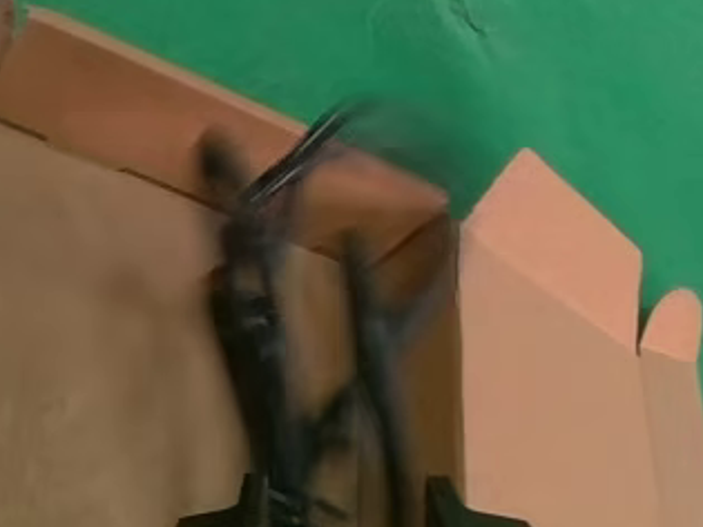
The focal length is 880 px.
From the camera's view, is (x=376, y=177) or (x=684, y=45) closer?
(x=376, y=177)

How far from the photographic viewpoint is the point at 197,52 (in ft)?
1.195

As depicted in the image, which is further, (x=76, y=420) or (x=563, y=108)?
(x=563, y=108)

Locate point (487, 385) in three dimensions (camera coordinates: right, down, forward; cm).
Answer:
(5.0, 4.4, 33.3)

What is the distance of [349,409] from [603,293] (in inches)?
6.33

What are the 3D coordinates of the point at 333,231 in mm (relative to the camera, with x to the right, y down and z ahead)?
(-8, -13, 354)

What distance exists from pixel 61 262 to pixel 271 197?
80mm

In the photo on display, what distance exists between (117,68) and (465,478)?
0.588 ft

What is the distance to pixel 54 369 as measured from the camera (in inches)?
11.09

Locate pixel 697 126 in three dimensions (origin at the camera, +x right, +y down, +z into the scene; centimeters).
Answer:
(23.2, -9.3, 59.9)

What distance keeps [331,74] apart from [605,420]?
203 mm

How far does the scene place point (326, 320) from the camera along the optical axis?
14.01 inches

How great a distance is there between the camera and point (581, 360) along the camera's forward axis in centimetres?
41.1

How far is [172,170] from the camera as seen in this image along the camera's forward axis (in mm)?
321

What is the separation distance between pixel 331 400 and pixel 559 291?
128 millimetres

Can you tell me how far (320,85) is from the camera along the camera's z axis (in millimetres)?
400

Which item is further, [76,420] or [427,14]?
[427,14]

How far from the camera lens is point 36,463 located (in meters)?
0.269

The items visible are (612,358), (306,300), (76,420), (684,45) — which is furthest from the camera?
(684,45)

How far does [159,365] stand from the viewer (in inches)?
11.99

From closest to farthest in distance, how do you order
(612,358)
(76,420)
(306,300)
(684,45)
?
(76,420) → (306,300) → (612,358) → (684,45)

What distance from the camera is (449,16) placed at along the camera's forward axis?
1.556 feet

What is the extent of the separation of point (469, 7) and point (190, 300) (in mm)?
263
